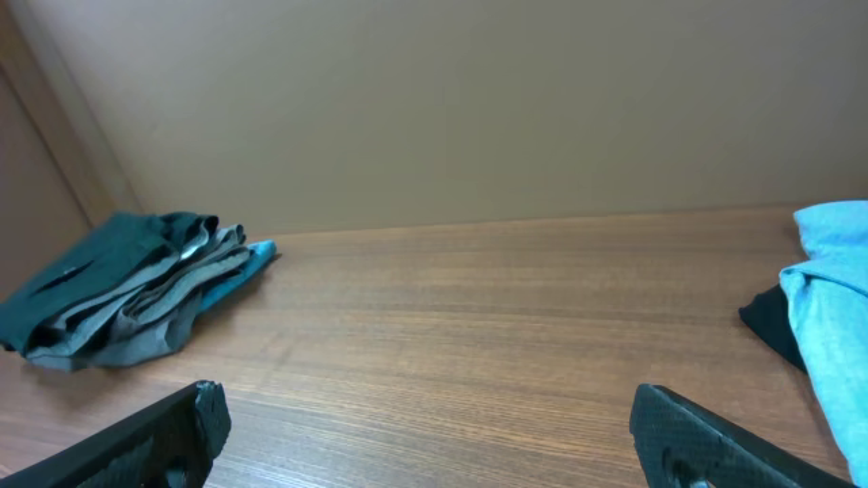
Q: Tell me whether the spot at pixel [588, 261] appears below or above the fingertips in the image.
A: In the image, the spot at pixel [588, 261] is above the fingertips.
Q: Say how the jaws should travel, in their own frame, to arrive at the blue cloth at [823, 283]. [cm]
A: Shift 29.7 centimeters right, 9.4 centimeters down and 21.8 centimeters forward.
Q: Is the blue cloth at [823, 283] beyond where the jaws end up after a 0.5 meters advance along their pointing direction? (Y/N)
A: N
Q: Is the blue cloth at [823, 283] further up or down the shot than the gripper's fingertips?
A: In the shot, the blue cloth at [823, 283] appears further up.
